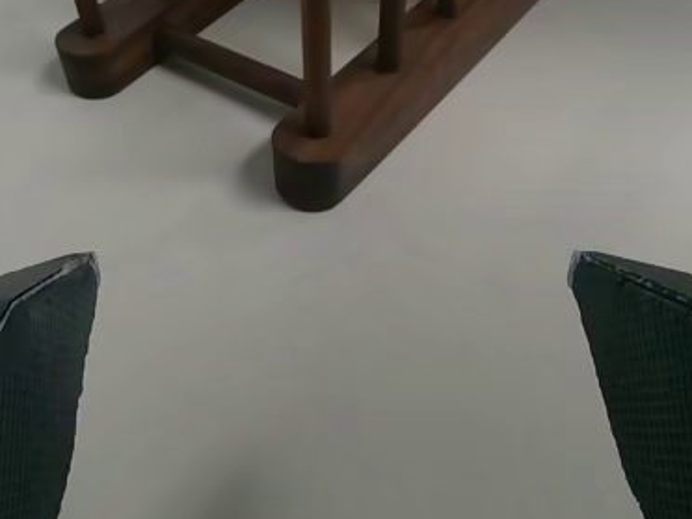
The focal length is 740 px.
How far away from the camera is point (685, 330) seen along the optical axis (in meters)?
0.081

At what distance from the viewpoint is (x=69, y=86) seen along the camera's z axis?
0.817 ft

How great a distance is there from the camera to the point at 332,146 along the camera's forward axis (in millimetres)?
207

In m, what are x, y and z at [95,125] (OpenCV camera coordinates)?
(-0.085, -0.045, 0.239)

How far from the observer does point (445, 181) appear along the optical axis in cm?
22.5

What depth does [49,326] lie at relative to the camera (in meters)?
0.082

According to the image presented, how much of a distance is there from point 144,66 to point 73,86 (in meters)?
0.026

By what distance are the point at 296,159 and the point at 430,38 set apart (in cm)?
7.4

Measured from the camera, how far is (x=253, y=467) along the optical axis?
15.2 centimetres

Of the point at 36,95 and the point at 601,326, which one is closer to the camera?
the point at 601,326

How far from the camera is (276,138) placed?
0.681ft

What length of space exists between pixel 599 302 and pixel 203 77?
18.9 centimetres

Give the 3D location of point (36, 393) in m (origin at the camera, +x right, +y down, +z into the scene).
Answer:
(-0.033, 0.015, 0.077)

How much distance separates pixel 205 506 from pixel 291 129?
0.359 feet

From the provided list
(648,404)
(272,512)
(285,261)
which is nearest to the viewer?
(648,404)

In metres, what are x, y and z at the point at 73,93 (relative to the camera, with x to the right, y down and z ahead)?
(-0.097, -0.059, 0.250)

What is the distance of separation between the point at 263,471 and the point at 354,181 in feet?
0.317

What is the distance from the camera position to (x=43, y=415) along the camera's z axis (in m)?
0.079

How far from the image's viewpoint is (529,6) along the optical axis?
0.926 ft

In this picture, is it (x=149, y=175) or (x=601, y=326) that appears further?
(x=149, y=175)

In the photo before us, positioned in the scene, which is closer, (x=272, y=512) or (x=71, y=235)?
(x=272, y=512)

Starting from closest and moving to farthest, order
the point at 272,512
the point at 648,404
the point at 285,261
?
the point at 648,404, the point at 272,512, the point at 285,261

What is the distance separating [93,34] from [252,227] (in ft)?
0.317
